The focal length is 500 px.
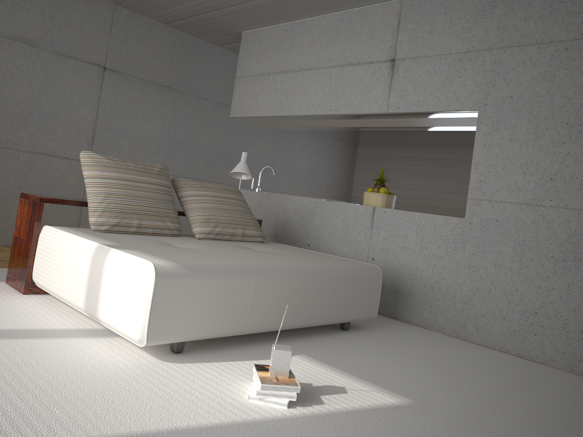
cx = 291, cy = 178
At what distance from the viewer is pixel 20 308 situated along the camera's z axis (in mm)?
3283

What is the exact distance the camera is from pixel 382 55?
5.18 meters

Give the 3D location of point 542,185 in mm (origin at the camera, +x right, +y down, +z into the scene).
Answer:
(1972, 59, 3949)

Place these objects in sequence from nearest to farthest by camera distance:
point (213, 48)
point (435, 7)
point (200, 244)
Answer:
point (200, 244)
point (435, 7)
point (213, 48)

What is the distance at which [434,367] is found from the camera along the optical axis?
130 inches

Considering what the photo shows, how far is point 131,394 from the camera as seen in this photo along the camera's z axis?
2206 mm

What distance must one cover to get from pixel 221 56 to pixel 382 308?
4.70 meters

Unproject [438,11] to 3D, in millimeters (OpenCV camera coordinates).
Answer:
(1399, -1591, 4803)

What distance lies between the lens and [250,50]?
6684mm

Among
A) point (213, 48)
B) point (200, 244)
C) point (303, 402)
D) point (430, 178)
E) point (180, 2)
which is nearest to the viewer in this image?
point (303, 402)

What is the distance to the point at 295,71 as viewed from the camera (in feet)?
19.8

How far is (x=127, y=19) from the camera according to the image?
6.60 meters

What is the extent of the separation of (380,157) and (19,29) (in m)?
6.57

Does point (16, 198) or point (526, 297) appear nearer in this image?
point (526, 297)

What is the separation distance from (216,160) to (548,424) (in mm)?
5983

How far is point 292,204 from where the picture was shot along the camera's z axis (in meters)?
5.78

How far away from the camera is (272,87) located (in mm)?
6281

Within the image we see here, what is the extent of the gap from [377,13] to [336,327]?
325 cm

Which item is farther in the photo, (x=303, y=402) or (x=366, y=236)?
(x=366, y=236)

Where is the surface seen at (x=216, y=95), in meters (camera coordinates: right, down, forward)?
(-1.15, -1.26, 7.70)

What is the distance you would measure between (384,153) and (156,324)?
25.6 ft

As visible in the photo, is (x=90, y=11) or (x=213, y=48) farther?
(x=213, y=48)

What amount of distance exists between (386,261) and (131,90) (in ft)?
13.4
